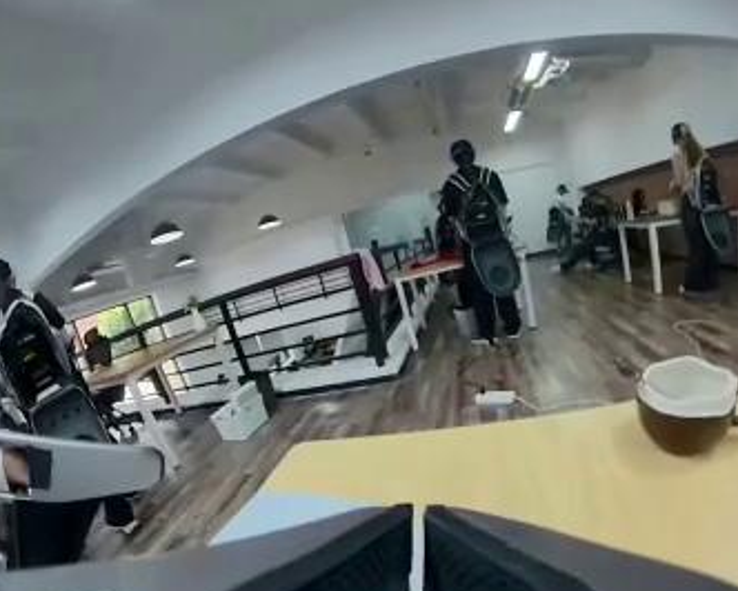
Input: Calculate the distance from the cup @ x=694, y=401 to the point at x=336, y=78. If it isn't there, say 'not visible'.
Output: 2.75 meters
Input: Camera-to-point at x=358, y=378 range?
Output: 2.66 meters
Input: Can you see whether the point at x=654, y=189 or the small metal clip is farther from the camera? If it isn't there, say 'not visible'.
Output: not visible
